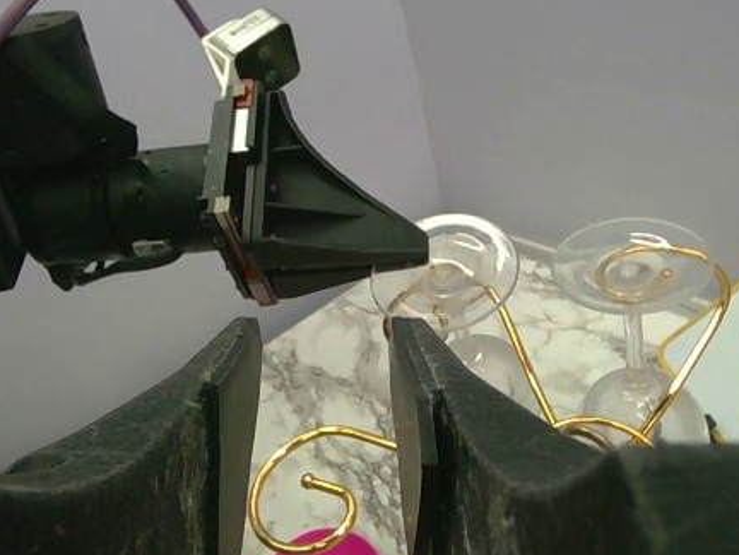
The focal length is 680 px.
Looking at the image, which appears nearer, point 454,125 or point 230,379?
point 230,379

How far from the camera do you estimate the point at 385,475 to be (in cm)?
67.9

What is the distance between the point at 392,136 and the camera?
979mm

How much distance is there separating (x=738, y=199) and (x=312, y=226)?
55.2cm

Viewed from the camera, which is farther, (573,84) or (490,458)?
(573,84)

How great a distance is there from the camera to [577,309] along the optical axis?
82.0 cm

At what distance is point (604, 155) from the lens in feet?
2.591

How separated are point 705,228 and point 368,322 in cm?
41.4

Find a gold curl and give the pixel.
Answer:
(320, 485)

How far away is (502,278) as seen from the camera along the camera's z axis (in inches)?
12.08

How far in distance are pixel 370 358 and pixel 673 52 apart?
1.544 ft

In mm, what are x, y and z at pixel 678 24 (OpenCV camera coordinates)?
(296, -242, 637)

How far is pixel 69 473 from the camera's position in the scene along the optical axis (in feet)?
0.220

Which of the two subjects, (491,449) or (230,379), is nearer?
(491,449)

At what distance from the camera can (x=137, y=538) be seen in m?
0.061

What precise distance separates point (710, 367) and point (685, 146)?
0.758 feet

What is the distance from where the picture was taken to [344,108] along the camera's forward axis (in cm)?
91.1

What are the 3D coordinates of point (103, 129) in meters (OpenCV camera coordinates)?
(-0.130, -0.072, 0.322)
